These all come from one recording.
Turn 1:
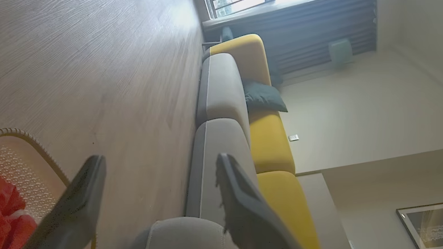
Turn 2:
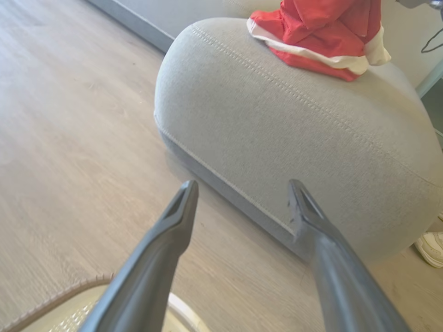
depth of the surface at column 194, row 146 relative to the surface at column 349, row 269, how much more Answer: about 0.42 m
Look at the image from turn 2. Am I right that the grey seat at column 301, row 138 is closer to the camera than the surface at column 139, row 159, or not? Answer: yes
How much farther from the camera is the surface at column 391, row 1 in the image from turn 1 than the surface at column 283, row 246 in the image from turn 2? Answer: 3.28 m
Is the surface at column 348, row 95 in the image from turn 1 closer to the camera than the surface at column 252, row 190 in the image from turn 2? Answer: no
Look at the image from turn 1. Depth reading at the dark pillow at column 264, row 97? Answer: about 2.90 m
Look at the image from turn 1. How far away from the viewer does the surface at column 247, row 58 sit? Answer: about 3.07 m
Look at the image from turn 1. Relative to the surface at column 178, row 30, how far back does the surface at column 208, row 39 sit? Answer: about 1.42 m
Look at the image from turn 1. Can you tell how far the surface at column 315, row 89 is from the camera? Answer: about 3.70 m
